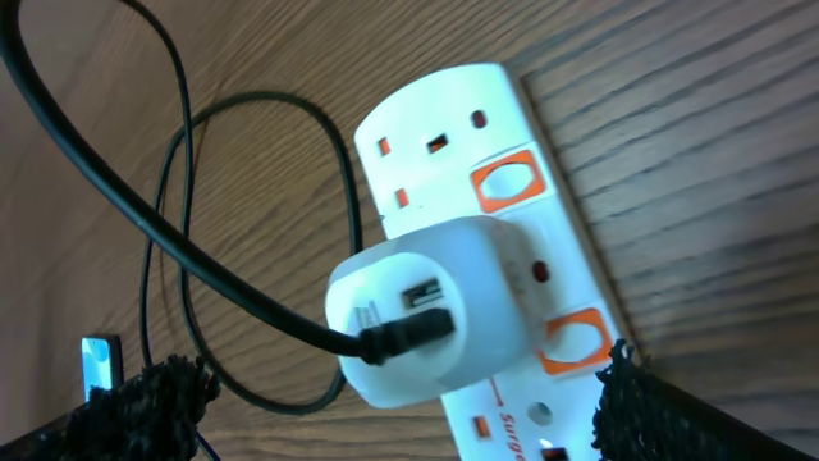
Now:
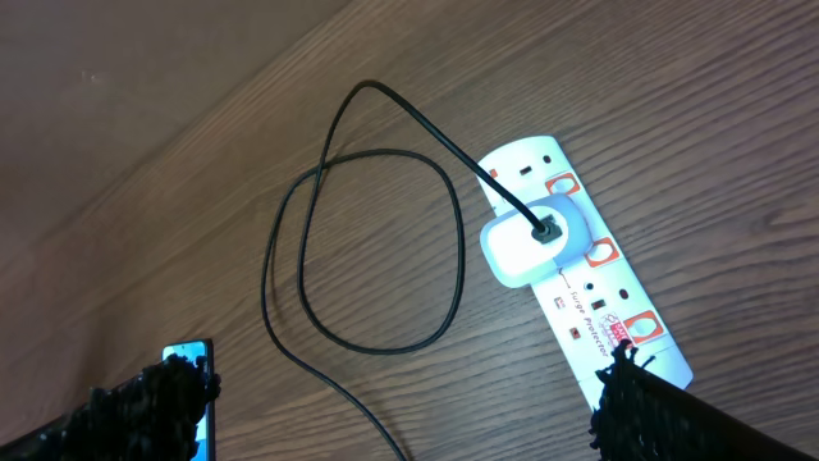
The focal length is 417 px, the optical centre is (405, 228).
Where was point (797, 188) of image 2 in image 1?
out of view
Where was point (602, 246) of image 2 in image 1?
[575, 329]
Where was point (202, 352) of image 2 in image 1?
[108, 351]
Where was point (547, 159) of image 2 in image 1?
[479, 119]
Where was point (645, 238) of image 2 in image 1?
[688, 306]
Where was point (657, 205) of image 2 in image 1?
[731, 232]
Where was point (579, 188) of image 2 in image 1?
[542, 188]
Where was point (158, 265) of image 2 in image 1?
[76, 238]
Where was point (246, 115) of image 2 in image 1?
[128, 40]
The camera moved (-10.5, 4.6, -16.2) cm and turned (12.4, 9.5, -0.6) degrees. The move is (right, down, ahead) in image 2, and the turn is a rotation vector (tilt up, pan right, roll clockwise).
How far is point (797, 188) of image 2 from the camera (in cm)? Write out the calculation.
Match in image 1: out of view, so can't triangulate
Depth by eye ~ 26.3 cm
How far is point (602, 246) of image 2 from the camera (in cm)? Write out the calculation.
Match in image 1: (575, 329)
Lens distortion: small
With the camera's turn undone = (575, 329) rotated by (-12.4, -9.5, 0.6) degrees = (507, 425)
Parallax in y = 425 - 246 = 179 px
Pixels from centre = 425 - 228 = 197 px
Depth = (focal length * move down - pixels from centre * move ahead) / parallax = (417 * 4.6 - 197 * (-16.2)) / 179 = (1918.2 - (-3191.4)) / 179 = 5109.6 / 179 = 28.5 cm
